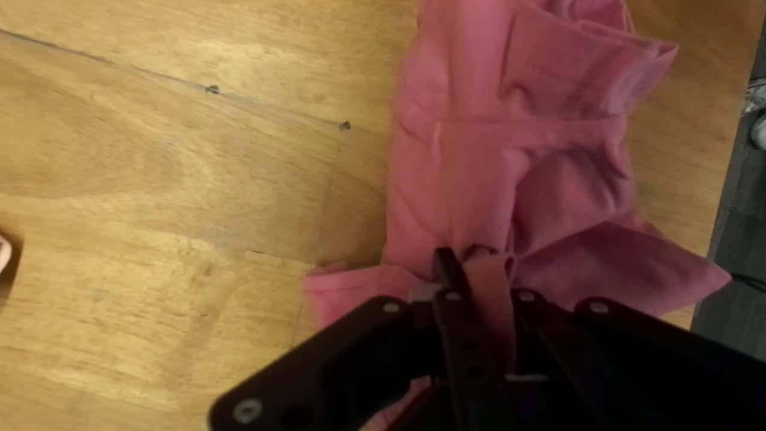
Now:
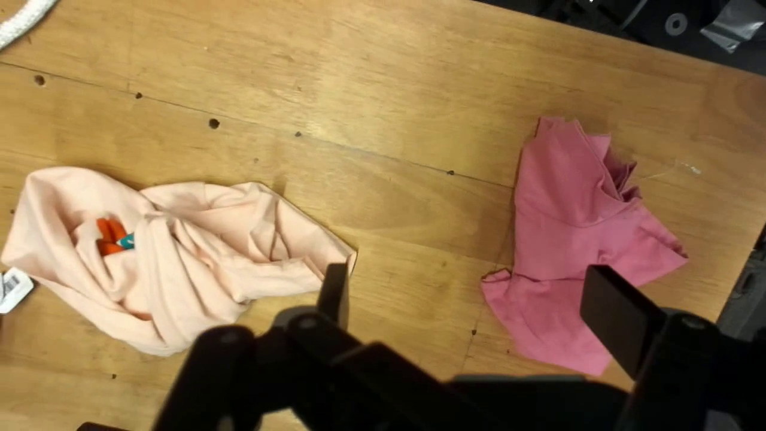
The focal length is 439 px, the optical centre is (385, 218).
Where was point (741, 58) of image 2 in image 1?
out of view
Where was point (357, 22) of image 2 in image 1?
out of view
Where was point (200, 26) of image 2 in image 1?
out of view
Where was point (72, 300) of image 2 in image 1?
out of view
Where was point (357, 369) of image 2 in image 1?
on the gripper
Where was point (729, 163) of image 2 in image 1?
[655, 90]
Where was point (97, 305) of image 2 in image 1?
out of view
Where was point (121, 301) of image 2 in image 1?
out of view
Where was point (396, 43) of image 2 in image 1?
out of view
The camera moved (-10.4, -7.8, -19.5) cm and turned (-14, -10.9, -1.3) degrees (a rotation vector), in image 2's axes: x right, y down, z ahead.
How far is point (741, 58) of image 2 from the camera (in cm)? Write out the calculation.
Same point in image 1: out of view, so can't triangulate
Depth by eye ≈ 41.8 cm
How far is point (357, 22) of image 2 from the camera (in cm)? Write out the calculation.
Same point in image 1: out of view, so can't triangulate
Depth by eye ≈ 37.4 cm
